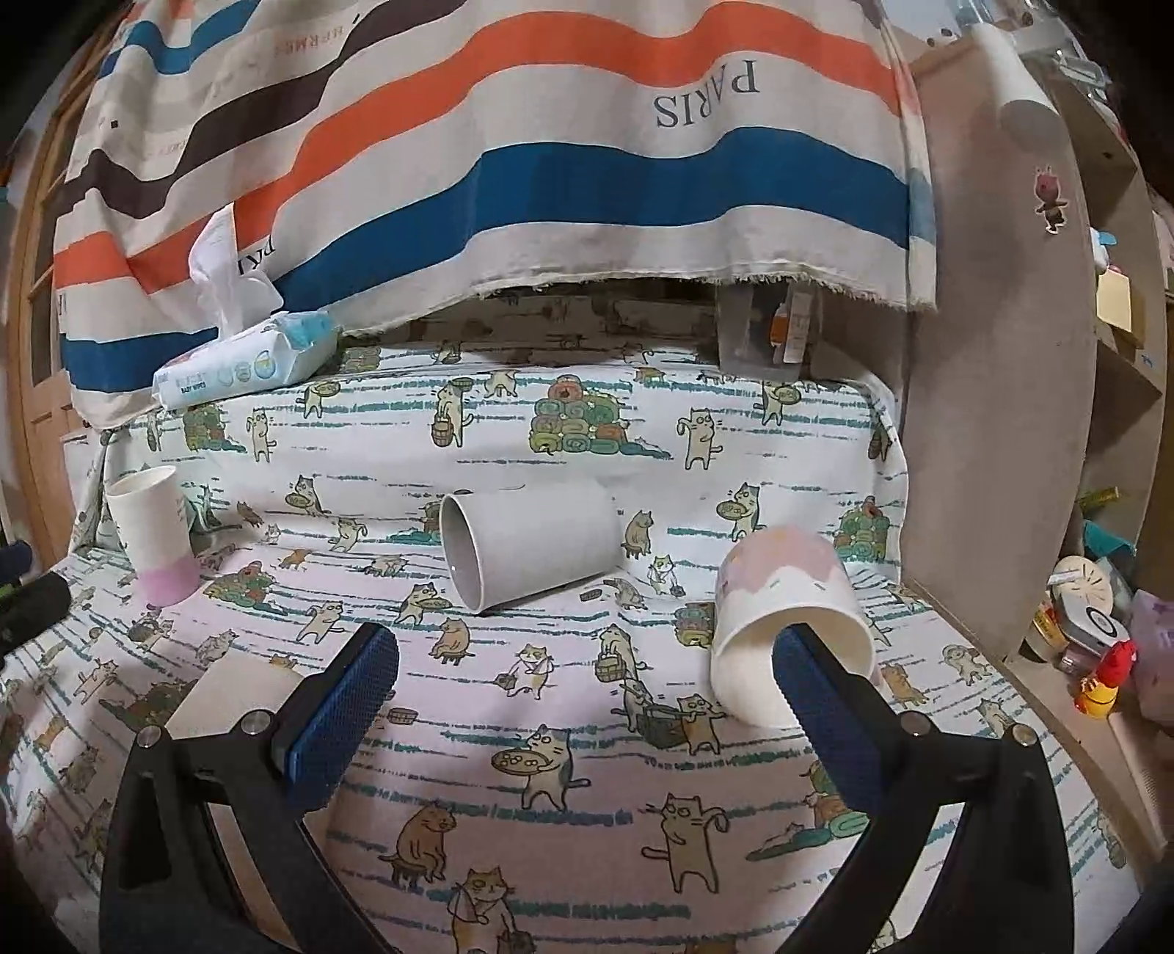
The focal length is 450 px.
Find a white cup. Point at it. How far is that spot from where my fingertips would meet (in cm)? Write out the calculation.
Where the fingertips would meet: at (590, 619), depth ≈ 12.9 cm
White cup: at (511, 544), depth ≈ 27.1 cm
Forward = object depth − fingertip depth = 27.1 − 12.9 = 14.2 cm
Right of the fingertips ≈ -4.7 cm
Down from the fingertips ≈ -0.6 cm
Straight-line distance = √(forward² + right² + down²) = √(14.2² + (-4.7)² + (-0.6)²) = 15.0 cm
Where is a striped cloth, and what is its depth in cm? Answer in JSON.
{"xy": [409, 157], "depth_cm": 29.0}
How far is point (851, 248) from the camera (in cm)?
24.7
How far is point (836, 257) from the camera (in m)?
0.25
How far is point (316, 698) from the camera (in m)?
0.07
